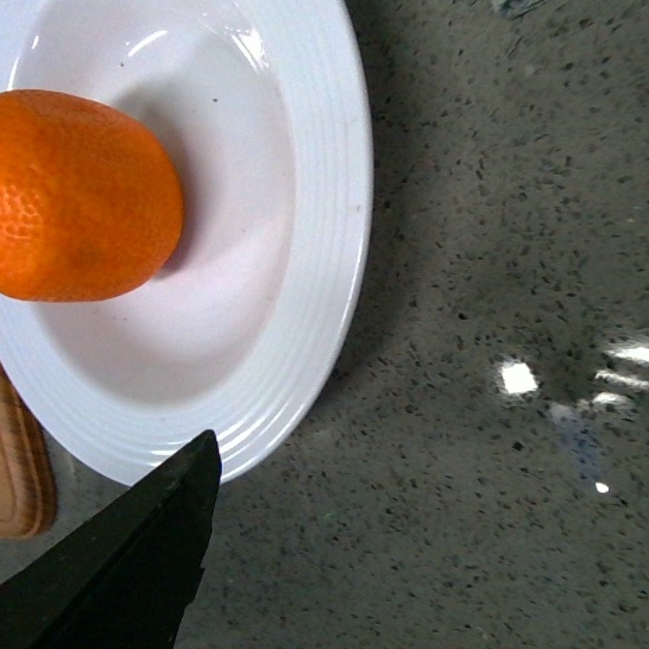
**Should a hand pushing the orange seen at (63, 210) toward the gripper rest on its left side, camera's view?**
yes

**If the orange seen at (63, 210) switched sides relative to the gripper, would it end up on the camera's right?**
yes

